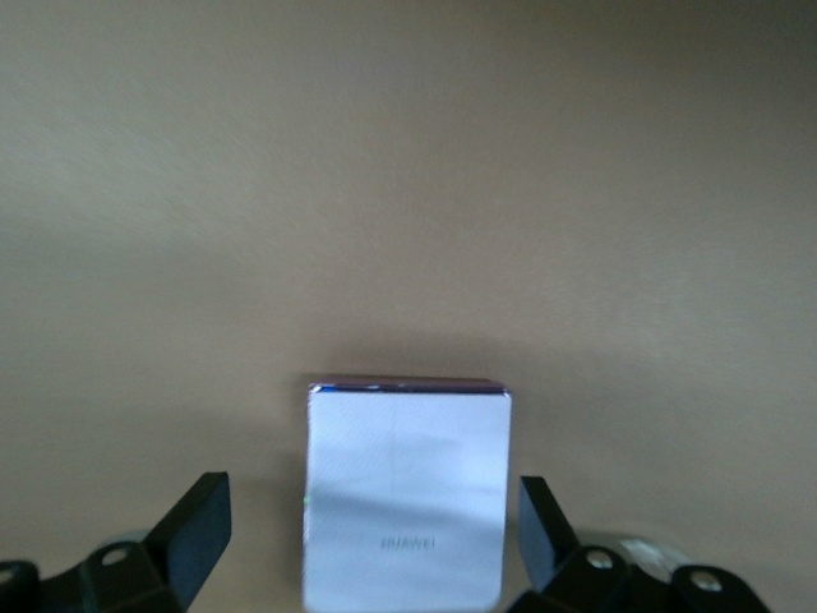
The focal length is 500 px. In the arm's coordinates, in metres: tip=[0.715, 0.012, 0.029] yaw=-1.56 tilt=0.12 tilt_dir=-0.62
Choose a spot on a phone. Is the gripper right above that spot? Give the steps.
Phone: pixel (409, 492)
Where the gripper would land: (378, 471)
Offset right in the picture ~ 0.011 m
Offset up in the picture ~ -0.009 m
Picture right, in the arm's axes = (cos(yaw), sin(yaw)) = (cos(-1.56), sin(-1.56)) = (0.011, -1.000)
Picture up, in the arm's axes = (-sin(yaw), cos(yaw)) = (1.000, 0.011)
Move = offset right * picture right + offset up * picture up = 0.011 * (0.011, -1.000) + (-0.009) * (1.000, 0.011) = (-0.009, -0.011) m
Target = tip + move = (0.715, 0.012) + (-0.009, -0.011) = (0.706, 0.001) m
Length of the move = sqrt((-0.009)**2 + (-0.011)**2) = 0.014 m
Lined up (within 0.02 m)? 0.014 < 0.02, so yes
